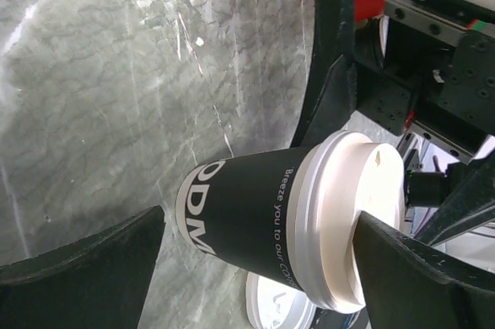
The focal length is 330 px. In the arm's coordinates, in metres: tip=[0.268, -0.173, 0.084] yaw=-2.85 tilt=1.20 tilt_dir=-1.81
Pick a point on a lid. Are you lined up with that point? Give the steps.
Lid: pixel (280, 310)
Spot straight below the gripper: (255, 217)
Gap right in the image: about 0.122 m
Gap up in the image: about -0.091 m
Image right, in the arm's axes = (cos(yaw), sin(yaw)) = (cos(-2.85), sin(-2.85)) = (-0.958, -0.287)
Image up, in the arm's axes = (-sin(yaw), cos(yaw)) = (0.287, -0.958)
Move = gap right * image right + gap up * image up = 0.122 * (-0.958, -0.287) + (-0.091) * (0.287, -0.958) = (-0.143, 0.052) m
New position = tip + move = (0.268, -0.173) + (-0.143, 0.052) = (0.125, -0.121) m
Distance to move = sqrt((-0.143)^2 + 0.052^2) = 0.152 m
Lined up (within 0.02 m)? 0.152 >= 0.02, so no
